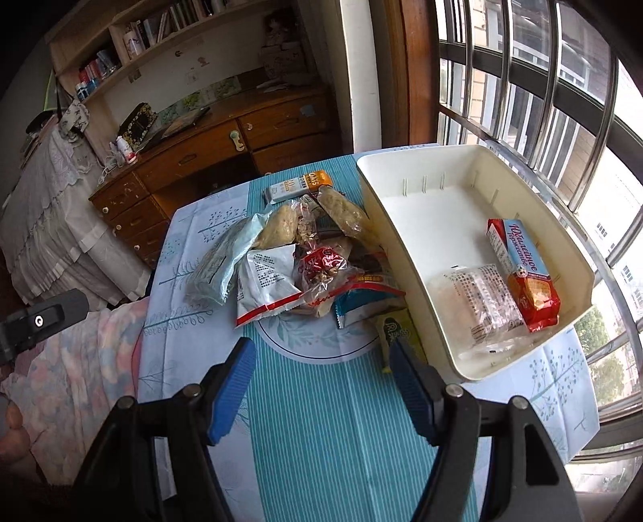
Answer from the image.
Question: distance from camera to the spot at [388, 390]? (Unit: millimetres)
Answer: Estimated at 235 mm.

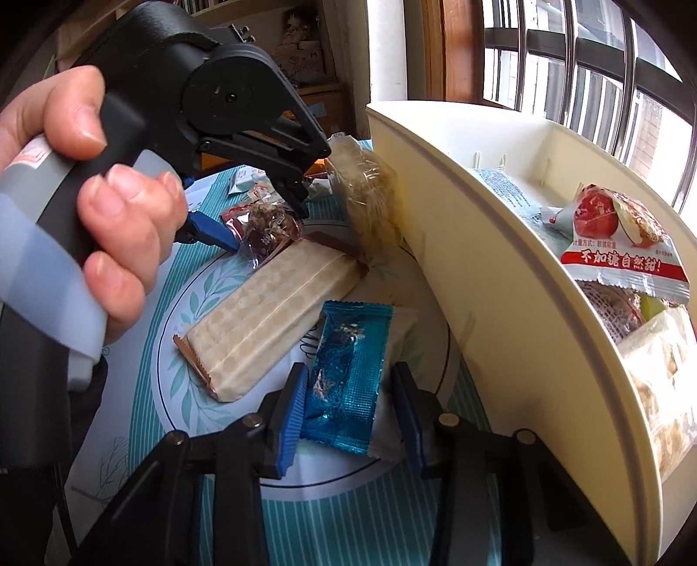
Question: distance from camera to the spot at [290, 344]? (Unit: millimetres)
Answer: Estimated at 146 mm.

